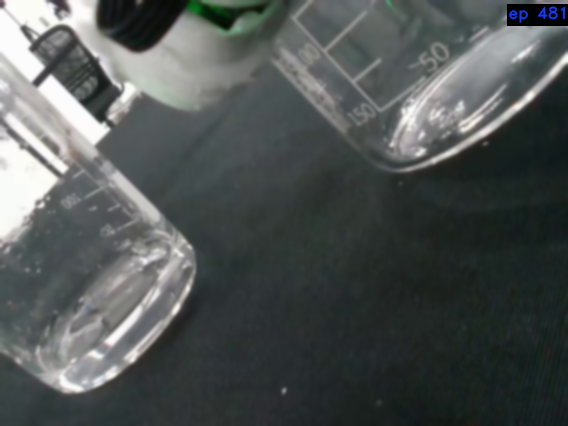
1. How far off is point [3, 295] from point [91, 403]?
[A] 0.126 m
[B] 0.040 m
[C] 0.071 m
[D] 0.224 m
B
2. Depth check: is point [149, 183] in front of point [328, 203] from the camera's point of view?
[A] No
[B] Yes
A
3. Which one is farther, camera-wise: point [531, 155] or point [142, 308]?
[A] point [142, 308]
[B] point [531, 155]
A
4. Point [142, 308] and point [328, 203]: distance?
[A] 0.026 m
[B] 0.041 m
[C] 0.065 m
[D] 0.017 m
C
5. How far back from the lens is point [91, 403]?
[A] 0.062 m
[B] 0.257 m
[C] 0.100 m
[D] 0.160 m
D
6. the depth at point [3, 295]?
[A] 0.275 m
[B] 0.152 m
B
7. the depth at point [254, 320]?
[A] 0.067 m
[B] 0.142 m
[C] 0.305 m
B
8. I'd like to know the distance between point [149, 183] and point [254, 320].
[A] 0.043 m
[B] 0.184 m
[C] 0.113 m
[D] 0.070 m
B
